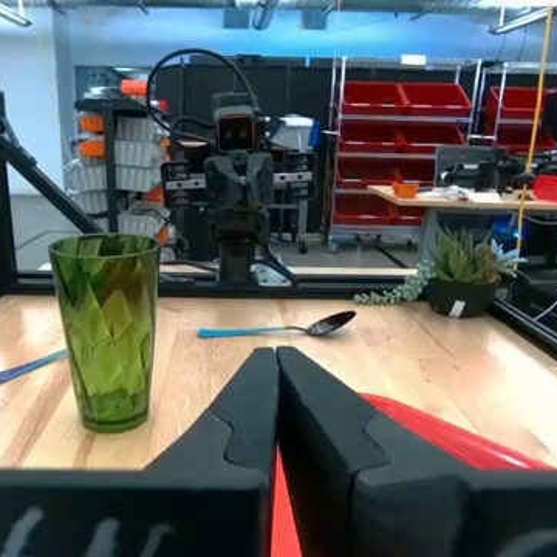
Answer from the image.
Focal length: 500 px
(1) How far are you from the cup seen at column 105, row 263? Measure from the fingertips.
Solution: The cup seen at column 105, row 263 lies roughly 275 millimetres from the fingertips.
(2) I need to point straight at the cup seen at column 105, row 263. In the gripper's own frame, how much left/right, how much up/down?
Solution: In the gripper's own frame, pointing the fingers straight at the cup seen at column 105, row 263 calls for a shift of 97 millimetres to the left and 61 millimetres down.
